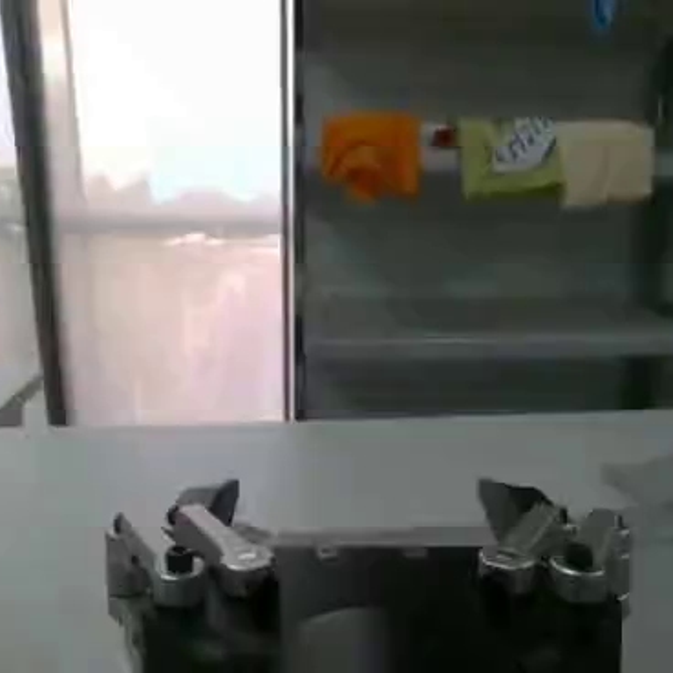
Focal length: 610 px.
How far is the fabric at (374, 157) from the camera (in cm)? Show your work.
Real size ≈ 17.3 cm
Edge pixels: (322, 157), (417, 157)
Size in pixels = 417 - 322 = 95 px
Distance from the camera = focal length × real size / size in pixels = 610 × 17.3 / 95 = 111.1 cm
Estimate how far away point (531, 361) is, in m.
1.596
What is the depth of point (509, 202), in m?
1.510
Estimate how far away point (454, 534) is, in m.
0.448
